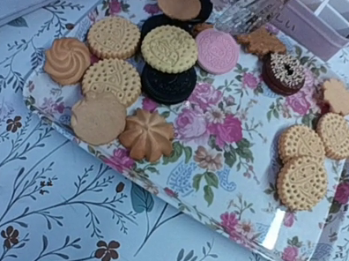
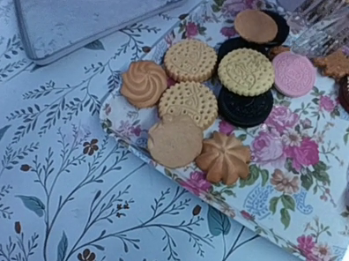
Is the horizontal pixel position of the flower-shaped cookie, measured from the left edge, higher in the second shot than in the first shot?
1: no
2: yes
2
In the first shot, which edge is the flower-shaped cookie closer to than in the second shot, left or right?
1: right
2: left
2
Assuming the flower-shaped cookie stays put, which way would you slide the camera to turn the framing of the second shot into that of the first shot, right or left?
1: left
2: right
2
